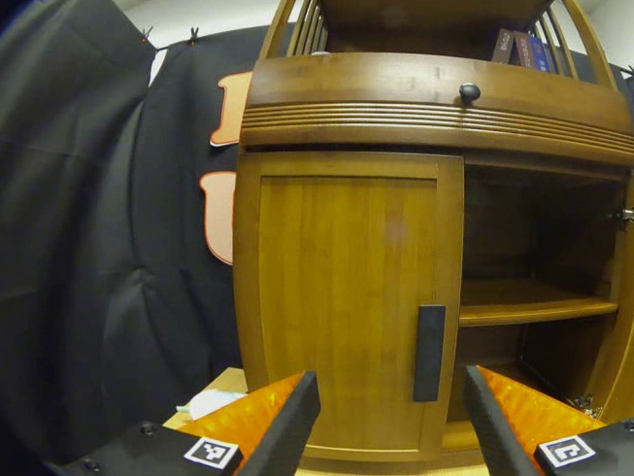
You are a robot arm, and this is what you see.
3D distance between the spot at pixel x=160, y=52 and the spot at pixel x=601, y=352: 1714 mm.
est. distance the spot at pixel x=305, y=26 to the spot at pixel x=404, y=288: 619 mm.
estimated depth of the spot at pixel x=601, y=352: 283 mm.
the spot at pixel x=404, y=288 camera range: 341 mm.
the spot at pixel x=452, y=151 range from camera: 313 mm.
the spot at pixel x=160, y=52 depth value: 986 mm.
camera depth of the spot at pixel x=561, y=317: 295 mm.
